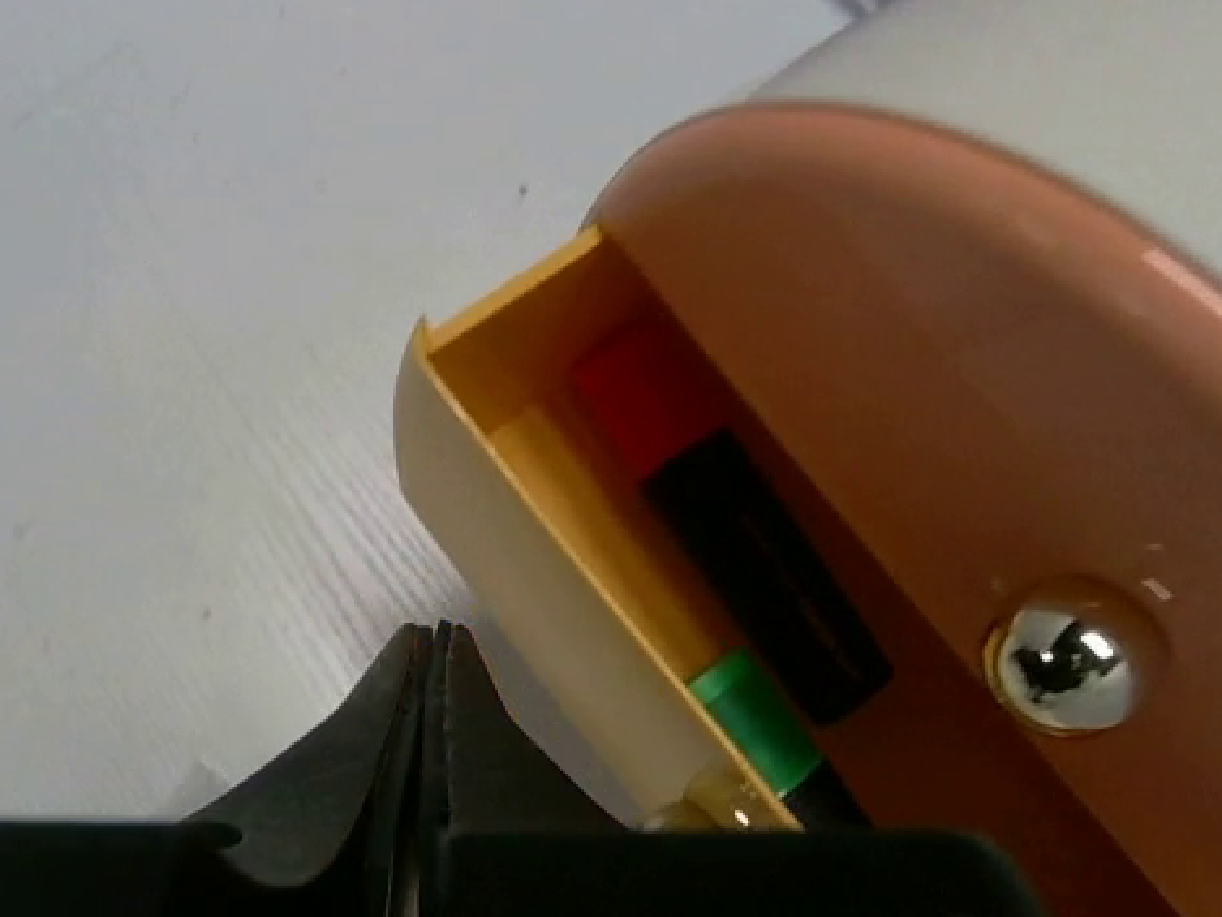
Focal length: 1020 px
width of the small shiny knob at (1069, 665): 0.021 m
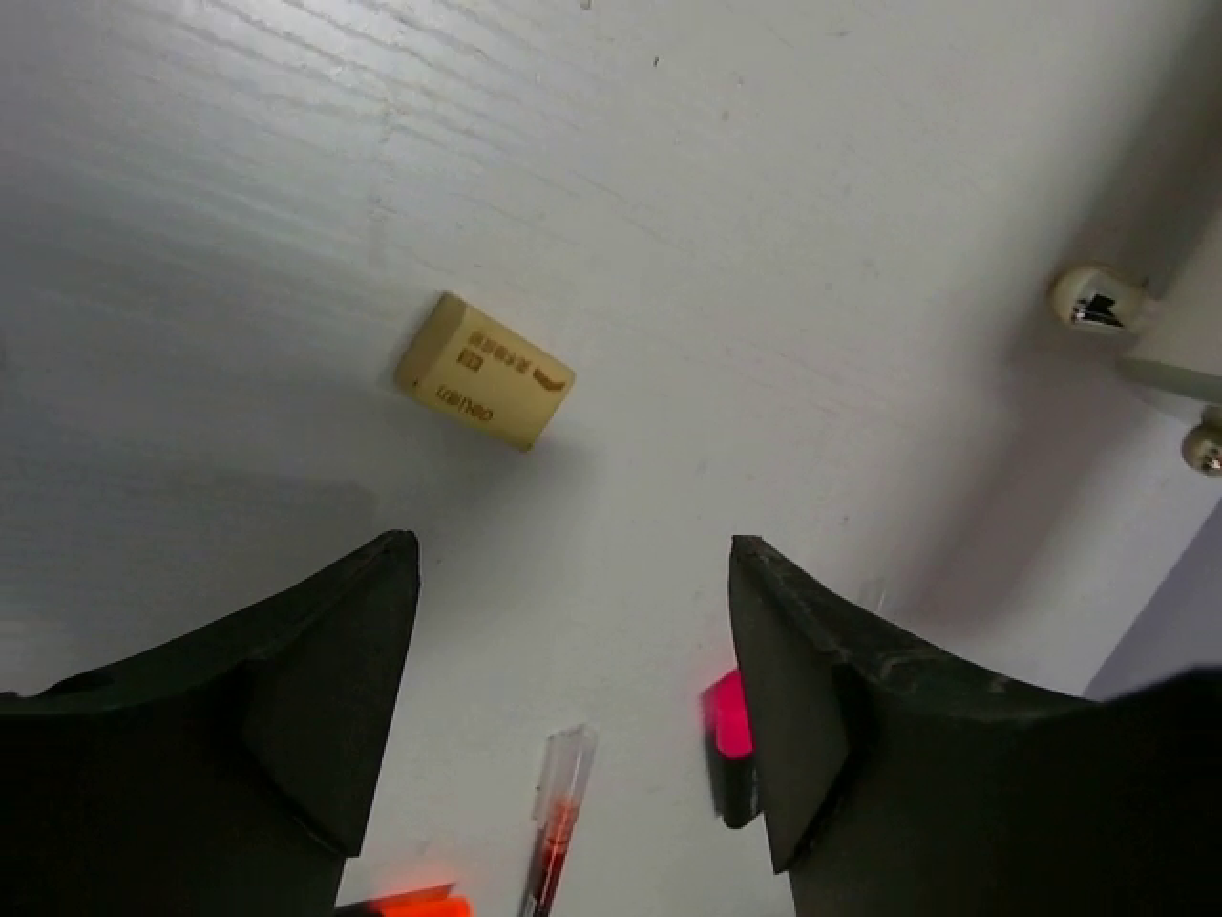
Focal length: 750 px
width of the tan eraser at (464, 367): 0.021 m
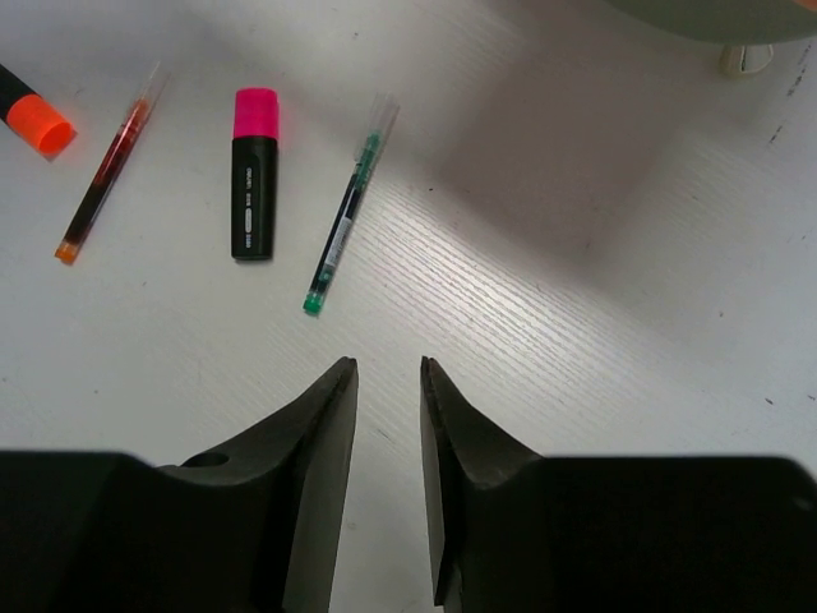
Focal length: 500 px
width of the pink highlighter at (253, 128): 0.025 m
